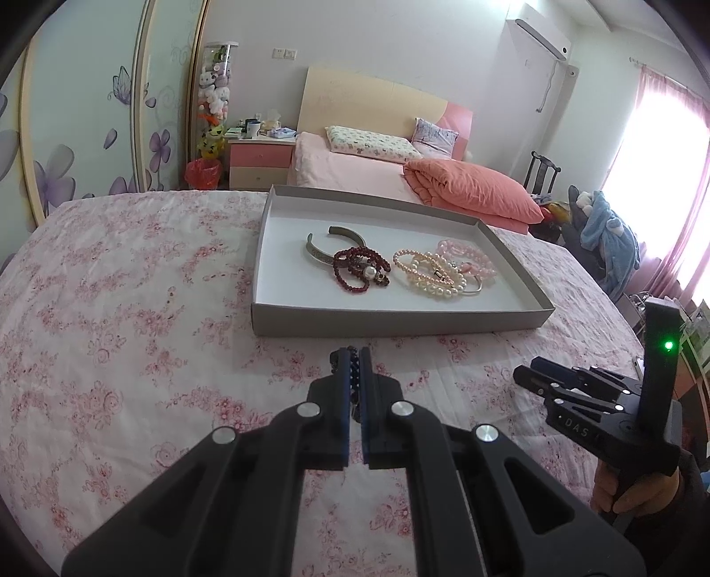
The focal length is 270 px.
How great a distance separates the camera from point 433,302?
0.269 meters

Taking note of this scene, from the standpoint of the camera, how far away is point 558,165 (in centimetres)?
208.9

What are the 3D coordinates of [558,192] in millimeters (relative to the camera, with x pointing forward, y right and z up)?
(2140, 2154, 1022)

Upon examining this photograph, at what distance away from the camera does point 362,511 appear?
12.0cm

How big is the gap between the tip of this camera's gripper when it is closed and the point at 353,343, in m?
0.080

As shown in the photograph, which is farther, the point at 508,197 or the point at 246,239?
the point at 508,197

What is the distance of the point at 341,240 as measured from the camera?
0.311 metres

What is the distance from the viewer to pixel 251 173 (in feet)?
5.547

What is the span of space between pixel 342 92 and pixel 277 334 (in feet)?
6.894

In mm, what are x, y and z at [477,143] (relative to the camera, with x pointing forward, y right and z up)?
(2215, 1216, 1439)

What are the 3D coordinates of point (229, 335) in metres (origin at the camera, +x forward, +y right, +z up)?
(0.188, -0.094, -0.034)

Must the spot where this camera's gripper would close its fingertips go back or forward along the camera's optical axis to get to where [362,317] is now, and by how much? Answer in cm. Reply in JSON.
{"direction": "forward", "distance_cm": 6.4}

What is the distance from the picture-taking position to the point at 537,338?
0.879 ft

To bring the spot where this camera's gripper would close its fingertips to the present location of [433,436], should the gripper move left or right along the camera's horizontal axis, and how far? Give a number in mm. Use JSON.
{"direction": "right", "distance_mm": 21}

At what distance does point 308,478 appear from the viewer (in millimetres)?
129

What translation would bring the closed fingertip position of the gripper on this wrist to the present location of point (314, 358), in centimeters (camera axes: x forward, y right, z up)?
(6.3, -2.8, -1.5)

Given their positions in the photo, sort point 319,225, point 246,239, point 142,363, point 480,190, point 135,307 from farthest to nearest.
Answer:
1. point 480,190
2. point 319,225
3. point 246,239
4. point 135,307
5. point 142,363

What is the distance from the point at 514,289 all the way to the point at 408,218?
0.595ft

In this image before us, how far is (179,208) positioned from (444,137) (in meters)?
2.227

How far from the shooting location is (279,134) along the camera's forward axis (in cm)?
163.7

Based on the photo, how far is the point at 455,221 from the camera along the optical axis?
39.9 centimetres

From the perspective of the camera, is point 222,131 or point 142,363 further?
point 222,131

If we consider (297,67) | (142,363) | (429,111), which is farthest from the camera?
(429,111)

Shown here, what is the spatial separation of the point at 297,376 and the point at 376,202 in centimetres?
26.3

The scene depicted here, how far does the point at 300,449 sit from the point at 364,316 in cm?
13.6

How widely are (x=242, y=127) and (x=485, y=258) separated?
6.465 ft

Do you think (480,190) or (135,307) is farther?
(480,190)
